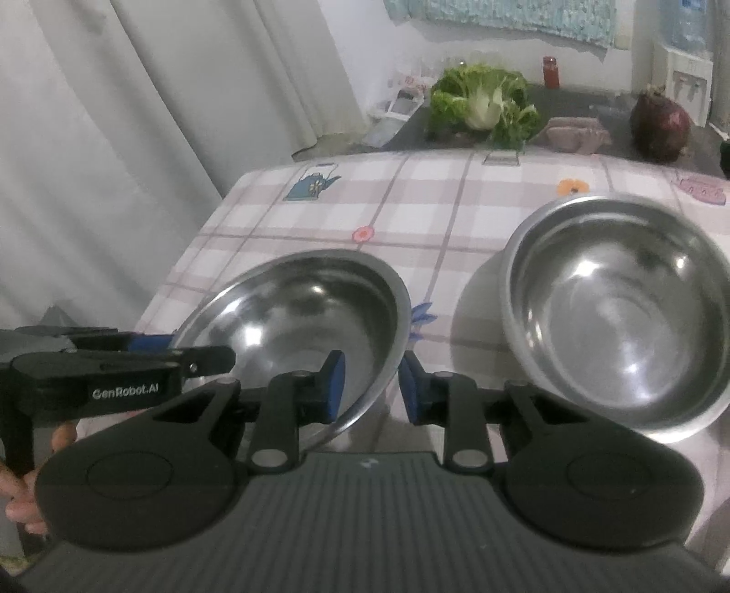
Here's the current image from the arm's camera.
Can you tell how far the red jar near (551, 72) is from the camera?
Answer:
125.6 cm
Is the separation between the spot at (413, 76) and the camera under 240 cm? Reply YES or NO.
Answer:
YES
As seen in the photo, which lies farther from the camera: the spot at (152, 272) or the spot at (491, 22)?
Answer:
the spot at (491, 22)
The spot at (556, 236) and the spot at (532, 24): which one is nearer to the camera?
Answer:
the spot at (556, 236)
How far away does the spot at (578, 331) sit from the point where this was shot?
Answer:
17.8 cm
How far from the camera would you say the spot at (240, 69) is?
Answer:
115.6 cm
